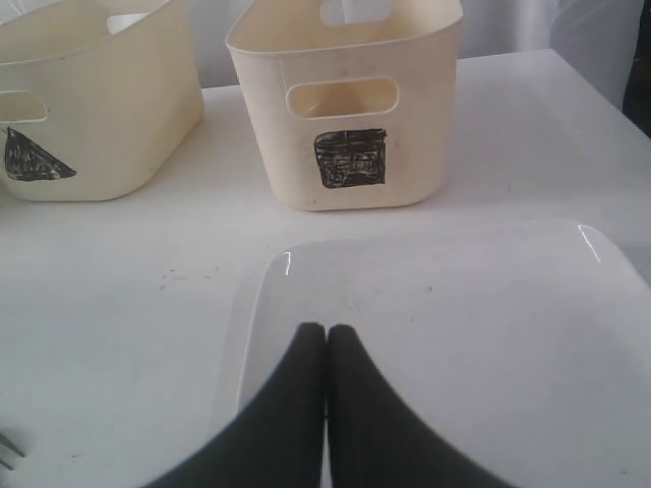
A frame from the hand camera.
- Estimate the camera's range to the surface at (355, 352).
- 10.3 cm
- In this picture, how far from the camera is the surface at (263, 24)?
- 47.0 cm
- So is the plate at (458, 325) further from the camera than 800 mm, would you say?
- no
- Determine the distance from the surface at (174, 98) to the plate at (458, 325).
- 41.1 cm
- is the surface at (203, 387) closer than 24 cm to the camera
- no
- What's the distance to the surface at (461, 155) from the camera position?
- 50.1 cm
